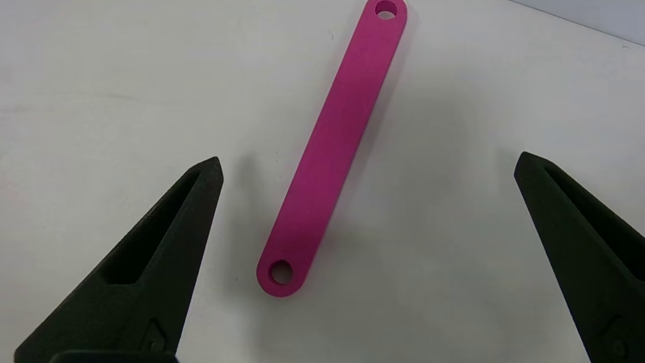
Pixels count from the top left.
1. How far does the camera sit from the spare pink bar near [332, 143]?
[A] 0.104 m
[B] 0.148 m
[B]
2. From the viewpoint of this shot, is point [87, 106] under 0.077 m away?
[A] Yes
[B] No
[B]
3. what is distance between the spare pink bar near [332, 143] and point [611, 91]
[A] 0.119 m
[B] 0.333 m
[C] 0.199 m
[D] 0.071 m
[A]
